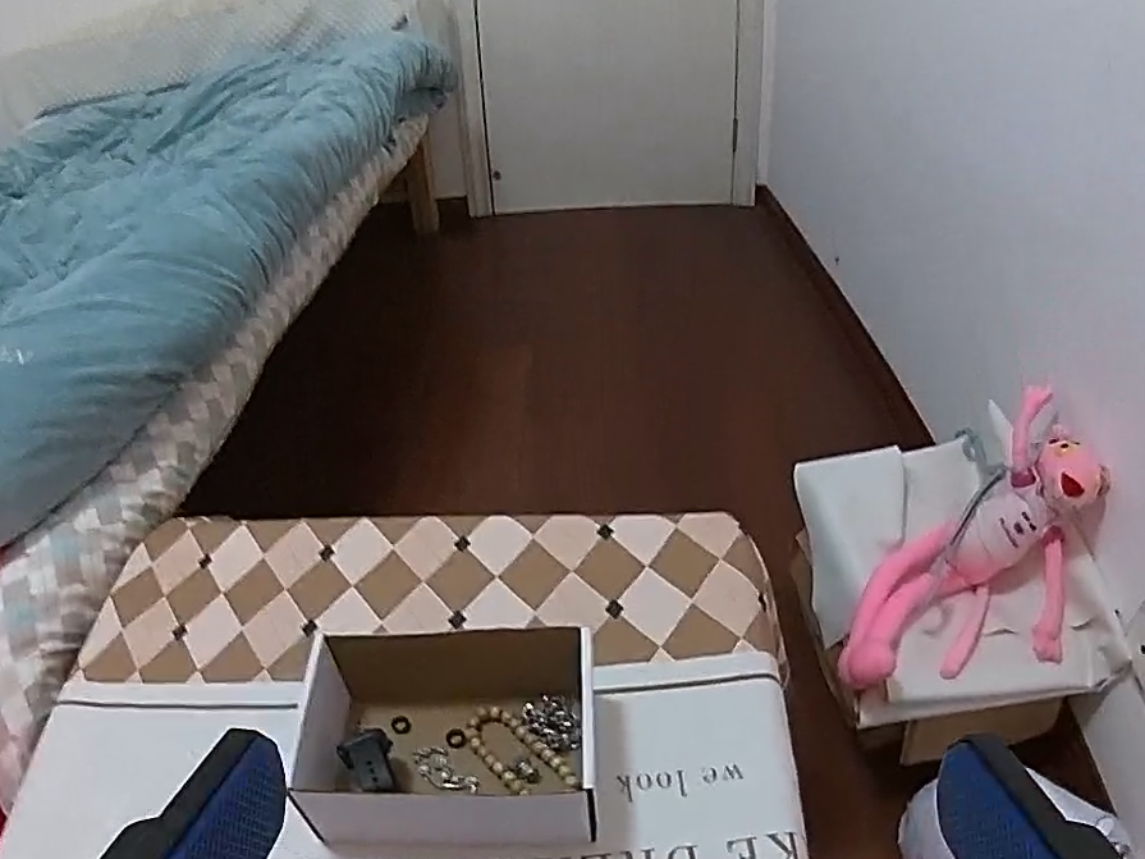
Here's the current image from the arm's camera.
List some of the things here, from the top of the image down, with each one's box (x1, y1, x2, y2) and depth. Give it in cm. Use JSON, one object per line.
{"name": "pink plush toy", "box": [838, 387, 1110, 690], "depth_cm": 92.5}
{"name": "white cardboard box", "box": [290, 627, 599, 846], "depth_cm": 52.6}
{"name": "black plastic part", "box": [336, 728, 397, 794], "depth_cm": 44.2}

